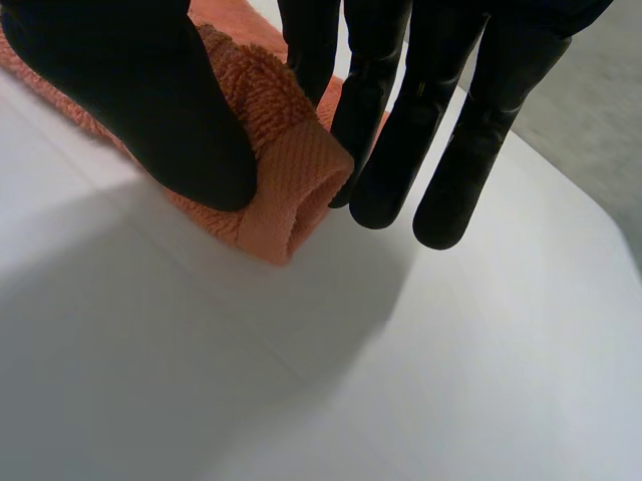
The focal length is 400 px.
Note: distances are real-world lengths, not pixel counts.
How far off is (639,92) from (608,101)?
3.0 cm

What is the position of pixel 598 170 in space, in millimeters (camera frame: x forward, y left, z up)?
(519, -373, 88)

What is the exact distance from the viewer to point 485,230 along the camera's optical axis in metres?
0.364

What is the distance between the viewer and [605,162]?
512 mm

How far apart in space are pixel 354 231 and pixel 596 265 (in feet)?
1.049

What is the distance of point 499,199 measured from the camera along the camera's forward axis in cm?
40.9

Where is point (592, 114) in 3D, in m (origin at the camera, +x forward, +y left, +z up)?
(0.497, -0.349, 0.156)

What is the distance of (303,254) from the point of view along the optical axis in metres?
0.245

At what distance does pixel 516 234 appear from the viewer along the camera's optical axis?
38.4 centimetres

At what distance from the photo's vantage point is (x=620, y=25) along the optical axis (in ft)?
1.481

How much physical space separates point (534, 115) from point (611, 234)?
182 mm

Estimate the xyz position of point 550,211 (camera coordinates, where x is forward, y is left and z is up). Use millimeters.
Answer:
(444, -263, 29)

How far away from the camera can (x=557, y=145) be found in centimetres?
52.9

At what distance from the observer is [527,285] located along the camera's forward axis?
0.345 metres

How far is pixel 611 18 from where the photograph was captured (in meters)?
0.452
